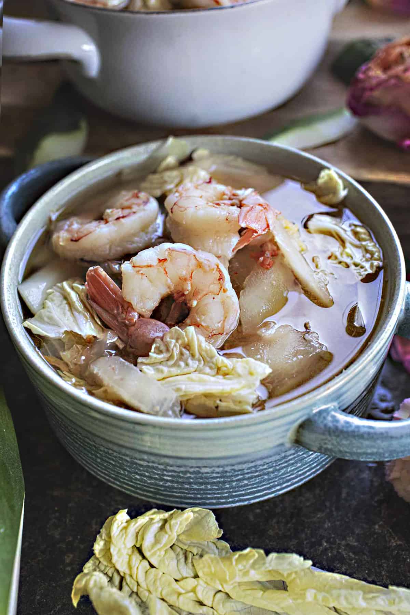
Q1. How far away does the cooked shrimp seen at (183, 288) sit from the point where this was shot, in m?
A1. 0.349 meters

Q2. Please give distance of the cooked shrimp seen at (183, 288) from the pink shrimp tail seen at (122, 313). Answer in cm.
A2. 2.4 centimeters

